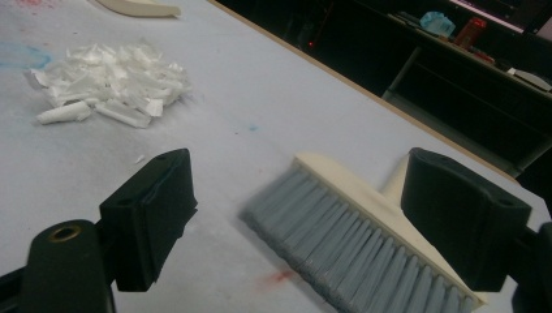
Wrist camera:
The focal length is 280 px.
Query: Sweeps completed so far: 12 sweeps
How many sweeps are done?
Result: 12 sweeps
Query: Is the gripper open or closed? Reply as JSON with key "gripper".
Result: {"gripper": "open"}
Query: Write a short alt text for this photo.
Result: A robot gripper over a white table with a brush and a pile of white scraps.
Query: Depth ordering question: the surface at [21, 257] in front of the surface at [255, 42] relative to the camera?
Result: yep
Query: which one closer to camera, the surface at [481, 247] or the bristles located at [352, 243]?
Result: surface at [481, 247]
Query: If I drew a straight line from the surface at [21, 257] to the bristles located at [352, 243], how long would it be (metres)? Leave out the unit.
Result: 0.177
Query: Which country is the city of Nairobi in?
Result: Kenya
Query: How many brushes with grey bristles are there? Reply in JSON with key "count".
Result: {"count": 1}
